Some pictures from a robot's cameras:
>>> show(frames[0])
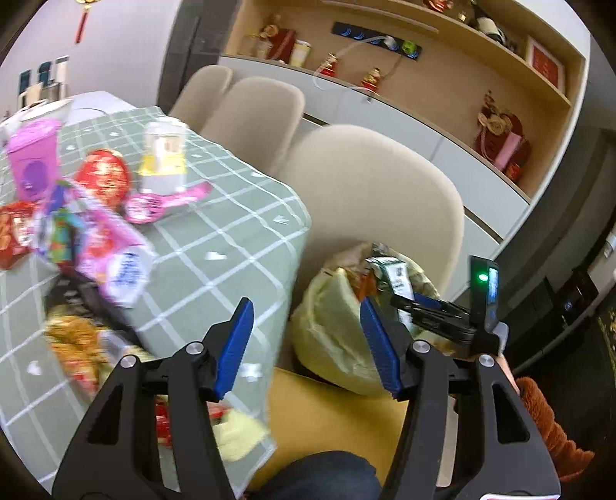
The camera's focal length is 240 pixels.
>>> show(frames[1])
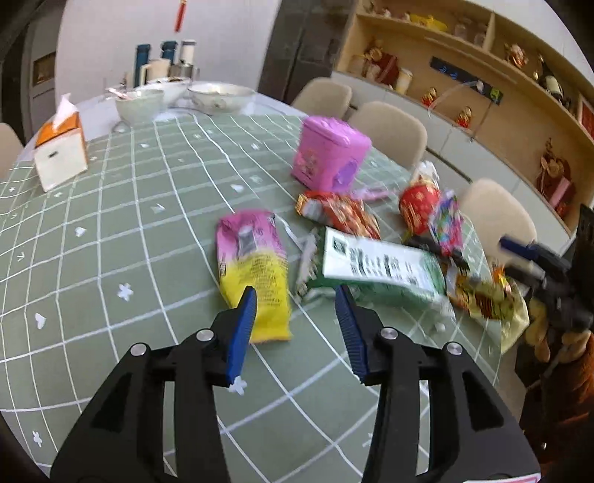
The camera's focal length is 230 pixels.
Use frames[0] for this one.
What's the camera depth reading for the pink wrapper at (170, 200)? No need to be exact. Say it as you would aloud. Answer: two hundred eight millimetres
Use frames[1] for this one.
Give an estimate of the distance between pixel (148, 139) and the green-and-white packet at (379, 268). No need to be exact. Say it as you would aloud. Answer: four hundred seventeen millimetres
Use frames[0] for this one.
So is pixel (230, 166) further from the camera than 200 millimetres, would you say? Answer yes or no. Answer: yes
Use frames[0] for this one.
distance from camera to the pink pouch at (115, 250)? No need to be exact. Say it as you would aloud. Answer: one hundred thirty-six millimetres
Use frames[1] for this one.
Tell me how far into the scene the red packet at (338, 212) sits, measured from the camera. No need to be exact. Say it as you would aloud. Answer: two hundred thirty-seven millimetres
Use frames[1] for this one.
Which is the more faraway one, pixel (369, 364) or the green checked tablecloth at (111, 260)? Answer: the green checked tablecloth at (111, 260)
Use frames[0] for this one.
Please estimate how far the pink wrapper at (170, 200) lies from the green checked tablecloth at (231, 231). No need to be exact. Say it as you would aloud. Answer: seventy-three millimetres
